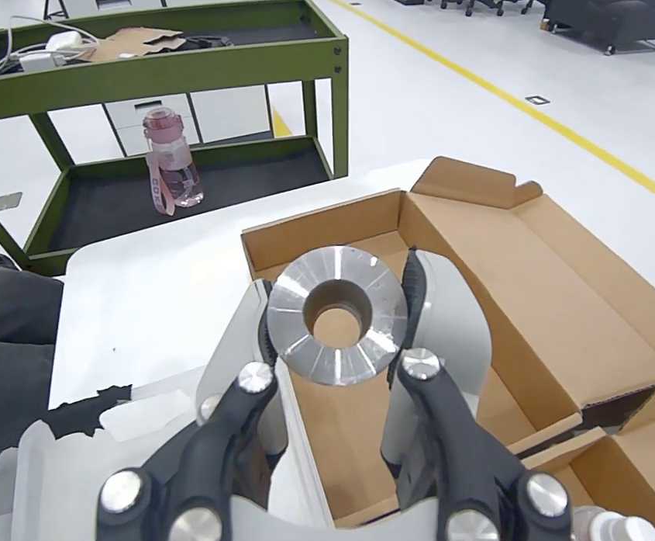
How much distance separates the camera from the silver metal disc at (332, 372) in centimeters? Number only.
10.3

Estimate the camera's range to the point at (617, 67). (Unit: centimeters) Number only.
254.2

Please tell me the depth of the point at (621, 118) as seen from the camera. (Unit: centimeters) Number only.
197.3

